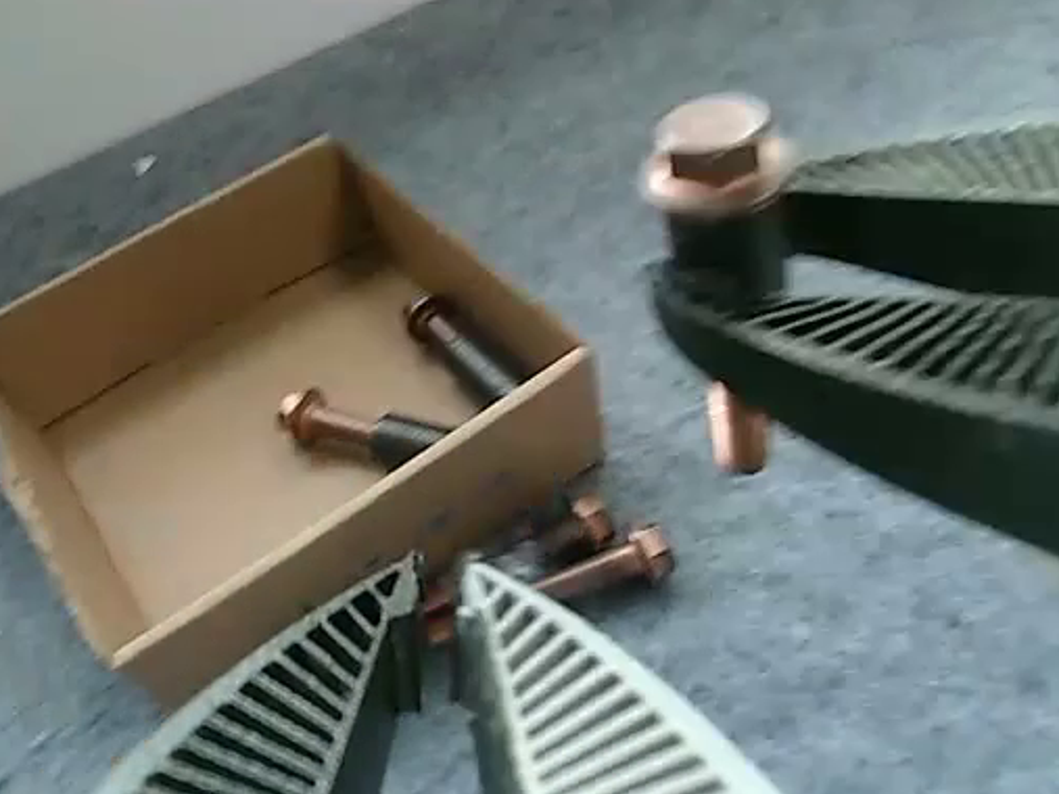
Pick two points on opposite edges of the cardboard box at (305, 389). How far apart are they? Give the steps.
True span ≈ 15.5 cm
Edge pixels: (33, 538), (505, 282)
Span in pixels = √((505 - 33)² + (538 - 282)²) = 537 px
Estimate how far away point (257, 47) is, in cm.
47.0
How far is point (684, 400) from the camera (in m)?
0.308
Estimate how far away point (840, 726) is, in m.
0.238
